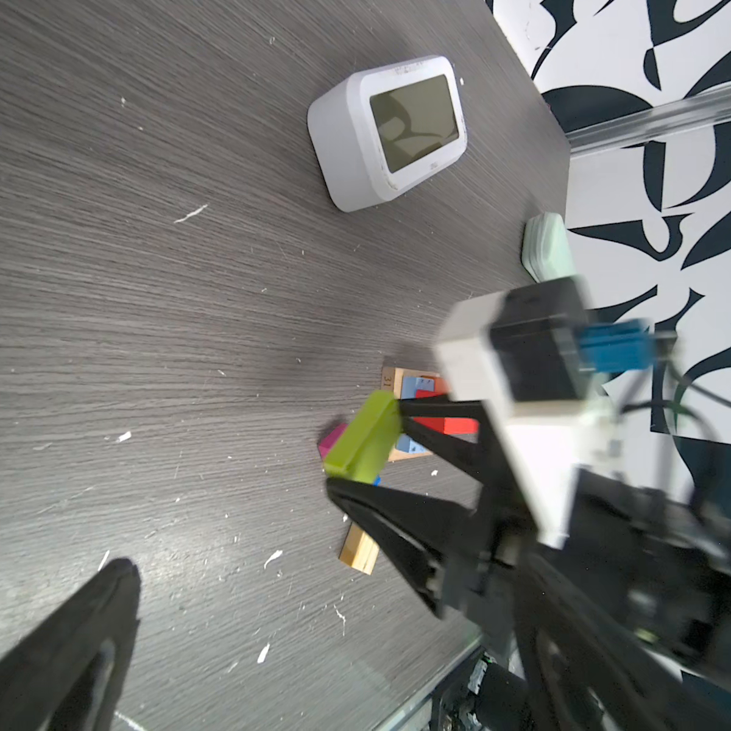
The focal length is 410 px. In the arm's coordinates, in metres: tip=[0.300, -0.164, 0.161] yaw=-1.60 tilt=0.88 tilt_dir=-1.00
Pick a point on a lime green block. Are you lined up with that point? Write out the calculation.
Lime green block: pixel (357, 458)
Going straight down, the gripper lands at: (100, 459)
Gap right in the image ≈ 0.101 m
Gap up in the image ≈ -0.005 m
Image right, in the arm's axes = (cos(yaw), sin(yaw)) = (cos(-1.60), sin(-1.60)) = (-0.029, -1.000)
Image up, in the arm's axes = (-sin(yaw), cos(yaw)) = (1.000, -0.029)
Move = gap right × image right + gap up × image up = 0.101 × (-0.029, -1.000) + (-0.005) × (1.000, -0.029) = (-0.008, -0.101) m
New position = tip + move = (0.300, -0.164) + (-0.008, -0.101) = (0.292, -0.265) m
Distance to move = √((-0.008)² + (-0.101)²) = 0.101 m
Lined up (within 0.02 m)? 0.101 ≥ 0.02, so no
